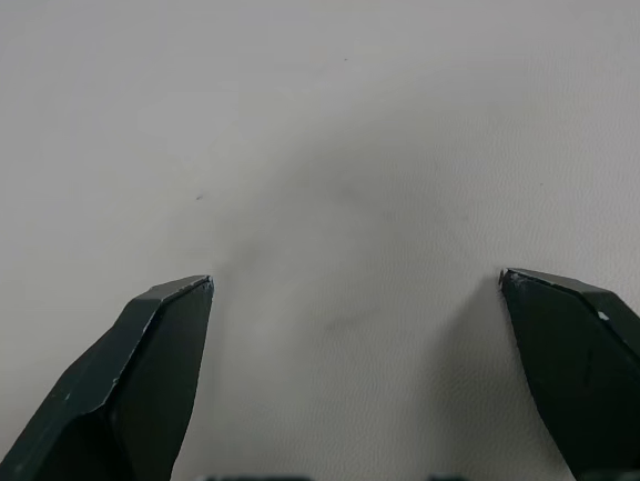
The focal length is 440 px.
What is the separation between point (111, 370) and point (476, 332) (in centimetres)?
7.5

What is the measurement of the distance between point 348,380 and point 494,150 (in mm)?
72

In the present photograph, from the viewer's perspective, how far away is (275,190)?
0.125 meters

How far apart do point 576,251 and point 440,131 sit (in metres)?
0.047

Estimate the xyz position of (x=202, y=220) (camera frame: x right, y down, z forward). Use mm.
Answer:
(-34, -6, 124)

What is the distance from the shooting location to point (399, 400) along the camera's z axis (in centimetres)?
9.4

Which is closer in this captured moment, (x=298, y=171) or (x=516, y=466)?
(x=516, y=466)

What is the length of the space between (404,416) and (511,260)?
45 millimetres

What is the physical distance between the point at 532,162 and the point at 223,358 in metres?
0.094

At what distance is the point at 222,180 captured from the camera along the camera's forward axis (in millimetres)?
129

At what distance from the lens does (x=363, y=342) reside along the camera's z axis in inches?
3.98

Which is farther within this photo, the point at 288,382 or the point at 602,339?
the point at 288,382

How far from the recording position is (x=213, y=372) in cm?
10.3

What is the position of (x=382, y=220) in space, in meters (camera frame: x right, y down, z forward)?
(0.016, -0.005, 0.115)

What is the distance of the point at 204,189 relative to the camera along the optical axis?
0.129 m

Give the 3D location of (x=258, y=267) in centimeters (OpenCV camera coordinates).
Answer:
(-1.6, 0.7, 11.5)

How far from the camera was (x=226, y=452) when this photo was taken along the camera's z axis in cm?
9.4

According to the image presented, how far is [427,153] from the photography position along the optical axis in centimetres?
12.2

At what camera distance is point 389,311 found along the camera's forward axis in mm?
104
